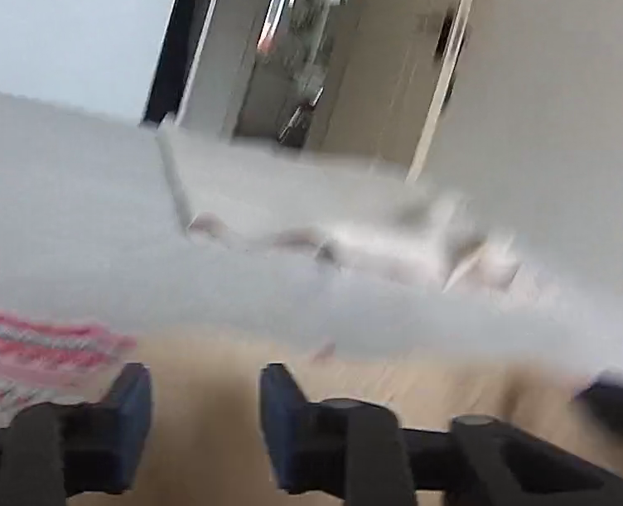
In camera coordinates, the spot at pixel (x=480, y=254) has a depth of 0.8 m.
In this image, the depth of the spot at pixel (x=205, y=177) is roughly 0.8 m.
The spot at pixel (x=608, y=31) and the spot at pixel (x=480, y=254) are 1.1 m apart.
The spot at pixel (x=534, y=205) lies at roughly 1.7 m from the camera.
